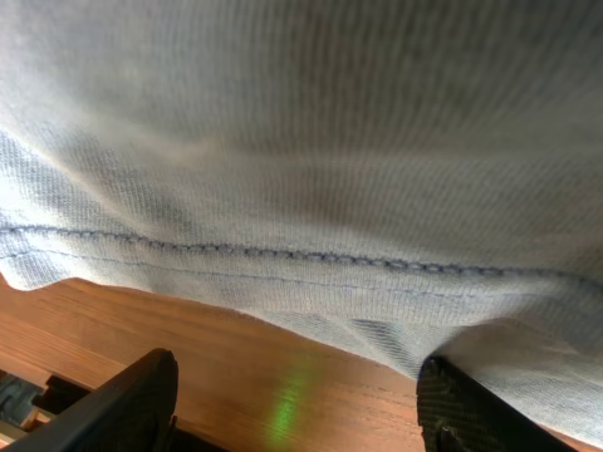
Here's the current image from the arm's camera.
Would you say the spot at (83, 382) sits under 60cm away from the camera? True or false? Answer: true
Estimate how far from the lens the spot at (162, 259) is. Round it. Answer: ~10cm
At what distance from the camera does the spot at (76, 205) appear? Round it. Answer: ~10cm
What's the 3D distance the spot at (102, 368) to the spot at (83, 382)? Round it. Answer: ~5cm
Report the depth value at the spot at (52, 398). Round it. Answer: ~26cm
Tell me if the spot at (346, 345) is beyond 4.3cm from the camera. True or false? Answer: true
